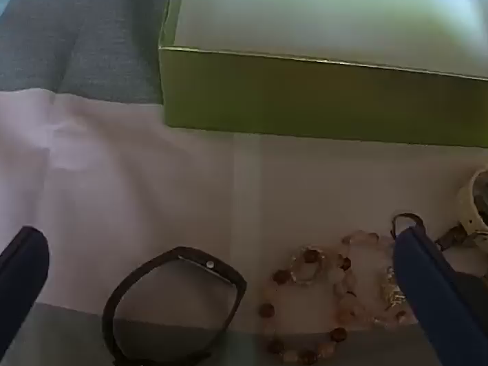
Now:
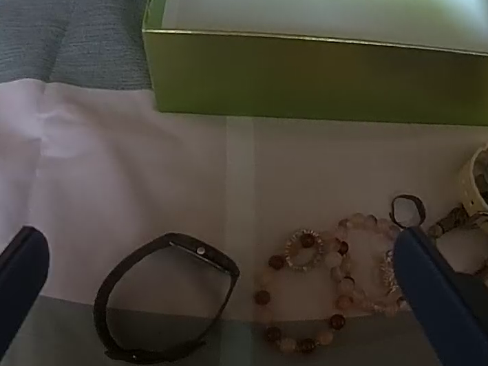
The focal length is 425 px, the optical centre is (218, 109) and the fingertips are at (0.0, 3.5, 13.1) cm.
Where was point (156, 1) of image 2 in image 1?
[170, 18]
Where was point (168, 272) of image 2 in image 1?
[175, 286]
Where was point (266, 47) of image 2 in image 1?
[276, 68]
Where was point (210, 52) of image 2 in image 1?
[222, 71]
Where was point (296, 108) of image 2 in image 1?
[302, 127]
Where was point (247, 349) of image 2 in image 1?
[251, 360]
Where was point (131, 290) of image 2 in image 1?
[139, 303]
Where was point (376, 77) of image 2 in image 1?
[381, 101]
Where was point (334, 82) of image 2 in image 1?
[340, 105]
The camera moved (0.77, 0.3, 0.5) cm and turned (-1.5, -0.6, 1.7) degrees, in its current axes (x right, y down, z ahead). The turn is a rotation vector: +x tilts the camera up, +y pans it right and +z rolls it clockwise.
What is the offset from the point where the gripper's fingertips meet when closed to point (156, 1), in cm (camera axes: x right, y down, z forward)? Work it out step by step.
In image 1: (170, 18)
Lens distortion: too large to triangulate
Depth by eye ≈ 21.2 cm
Right of the camera ≈ -3.2 cm
Down from the camera ≈ -5.6 cm
From the fingertips = (right, down, depth) − fingertips = (-3.2, -5.6, 21.2) − (0.0, 3.5, 13.1) = (-3.2, -9.1, 8.1) cm
Between the fingers? no
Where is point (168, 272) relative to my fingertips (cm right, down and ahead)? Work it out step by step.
In image 1: (175, 286)
Lens distortion: noticeable, but triangulation still works here
Without the rotation = (175, 286) rotated by (1.5, 0.6, -1.7) degrees = (185, 274)
Parallax in x = 185 − 168 = 17 px
Pixels from centre = 185 − 218 = -33 px
Depth = (focal length × move right − pixels from centre × move ahead) / parallax = (425 × 0.77 − (-33) × 0.5) / 17 = (327.25 − (-16.5)) / 17 = 343.75 / 17 = 20.2 cm
Right of the camera ≈ -2.6 cm
Down from the camera ≈ 8.2 cm
From the fingertips = (right, down, depth) − fingertips = (-2.6, 8.2, 20.2) − (0.0, 3.5, 13.1) = (-2.6, 4.7, 7.1) cm
Between the fingers? no
